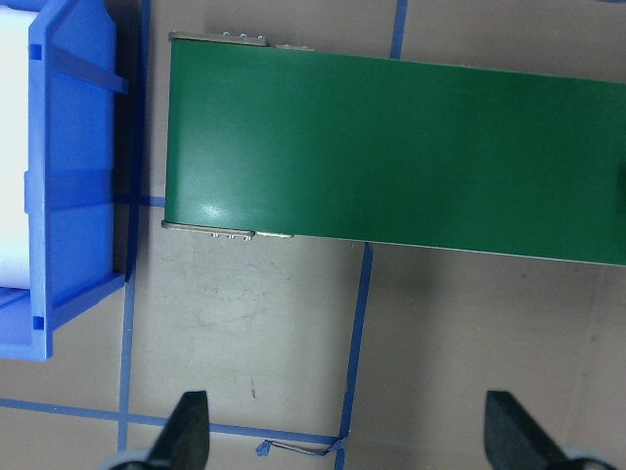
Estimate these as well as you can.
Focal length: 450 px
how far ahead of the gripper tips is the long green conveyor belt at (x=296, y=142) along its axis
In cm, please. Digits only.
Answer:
23.3
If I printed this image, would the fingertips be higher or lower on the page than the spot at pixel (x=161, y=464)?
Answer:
higher
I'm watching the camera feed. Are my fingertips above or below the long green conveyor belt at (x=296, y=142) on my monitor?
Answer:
below
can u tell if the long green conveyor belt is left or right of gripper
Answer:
left
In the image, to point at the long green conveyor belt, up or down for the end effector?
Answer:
up
